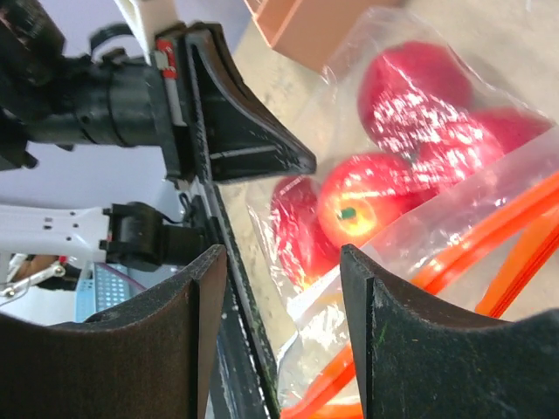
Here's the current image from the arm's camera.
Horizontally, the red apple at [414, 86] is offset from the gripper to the right.
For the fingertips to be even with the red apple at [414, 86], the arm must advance 111 mm.
